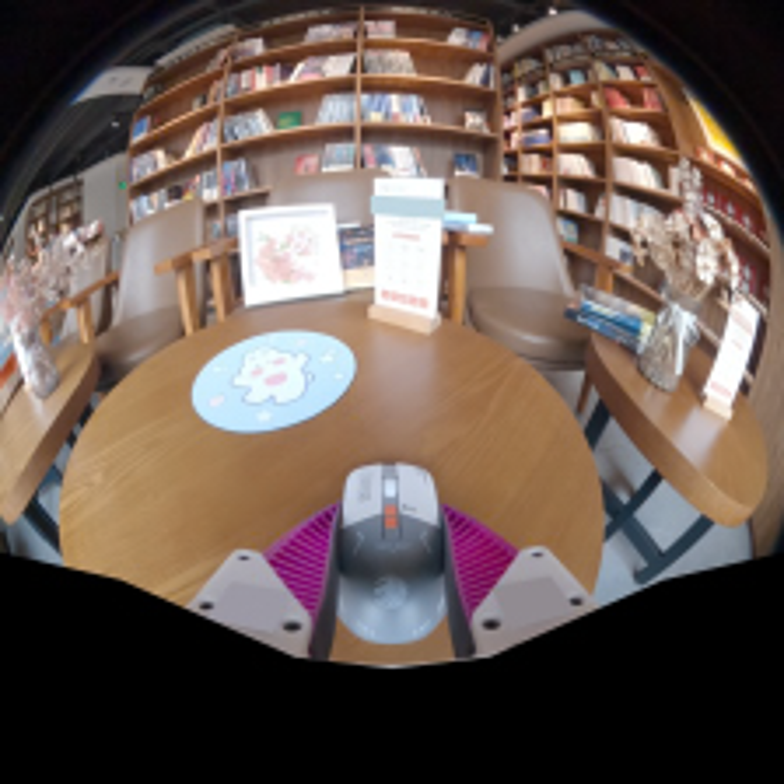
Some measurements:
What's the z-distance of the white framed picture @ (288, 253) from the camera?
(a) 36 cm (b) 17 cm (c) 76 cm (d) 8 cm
(c)
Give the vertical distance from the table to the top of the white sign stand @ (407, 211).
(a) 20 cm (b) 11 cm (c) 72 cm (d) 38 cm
(a)
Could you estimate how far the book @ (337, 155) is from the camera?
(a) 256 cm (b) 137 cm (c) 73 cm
(b)
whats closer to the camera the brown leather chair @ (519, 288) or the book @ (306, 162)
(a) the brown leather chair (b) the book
(a)
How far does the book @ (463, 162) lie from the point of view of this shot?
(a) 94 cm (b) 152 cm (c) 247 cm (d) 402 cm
(b)
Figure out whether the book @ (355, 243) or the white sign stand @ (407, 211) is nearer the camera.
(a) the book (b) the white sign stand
(b)
